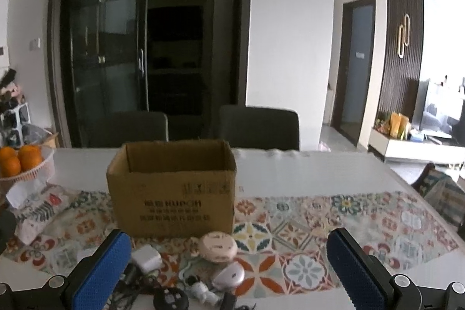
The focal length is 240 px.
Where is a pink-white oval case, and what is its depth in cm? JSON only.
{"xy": [229, 277], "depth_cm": 34.6}
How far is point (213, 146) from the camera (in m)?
0.529
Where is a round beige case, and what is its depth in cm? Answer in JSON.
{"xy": [216, 247], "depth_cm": 39.8}
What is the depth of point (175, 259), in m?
0.405
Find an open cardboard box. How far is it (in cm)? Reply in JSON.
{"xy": [172, 192], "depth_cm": 40.2}
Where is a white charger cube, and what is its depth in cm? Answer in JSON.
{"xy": [146, 258], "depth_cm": 36.7}
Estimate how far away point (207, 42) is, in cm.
165.9
